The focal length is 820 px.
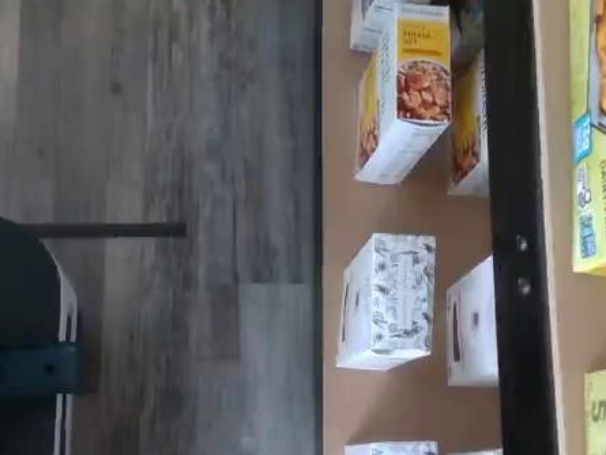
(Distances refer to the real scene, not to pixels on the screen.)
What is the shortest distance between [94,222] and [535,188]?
78.2 centimetres

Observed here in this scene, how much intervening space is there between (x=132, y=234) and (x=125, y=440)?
26.1 centimetres

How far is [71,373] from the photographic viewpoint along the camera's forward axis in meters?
0.665

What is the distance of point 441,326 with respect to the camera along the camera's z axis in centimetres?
101.6

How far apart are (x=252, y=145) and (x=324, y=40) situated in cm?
16.6

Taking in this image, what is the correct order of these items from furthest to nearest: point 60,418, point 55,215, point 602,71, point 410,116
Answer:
point 55,215
point 410,116
point 60,418
point 602,71

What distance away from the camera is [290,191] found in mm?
1110

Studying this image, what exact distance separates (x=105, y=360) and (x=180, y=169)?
269 mm

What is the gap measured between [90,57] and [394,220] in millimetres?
466

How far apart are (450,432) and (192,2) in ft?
2.223

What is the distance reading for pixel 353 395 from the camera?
97.2 centimetres

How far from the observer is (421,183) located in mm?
1060

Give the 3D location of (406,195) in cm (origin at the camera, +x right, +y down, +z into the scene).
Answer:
(13.2, -4.1, 105.3)

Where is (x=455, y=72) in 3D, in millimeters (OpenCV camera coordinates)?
(190, -192, 1045)

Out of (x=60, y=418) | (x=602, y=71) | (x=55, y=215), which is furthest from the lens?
(x=55, y=215)

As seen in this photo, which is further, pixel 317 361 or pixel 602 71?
pixel 317 361

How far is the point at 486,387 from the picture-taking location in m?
0.995

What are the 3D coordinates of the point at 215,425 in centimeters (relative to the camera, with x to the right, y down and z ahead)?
(-10.9, 24.7, 101.0)

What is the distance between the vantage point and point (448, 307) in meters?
1.012

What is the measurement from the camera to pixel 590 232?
1.102 feet

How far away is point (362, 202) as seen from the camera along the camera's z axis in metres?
1.041

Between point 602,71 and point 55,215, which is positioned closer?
point 602,71
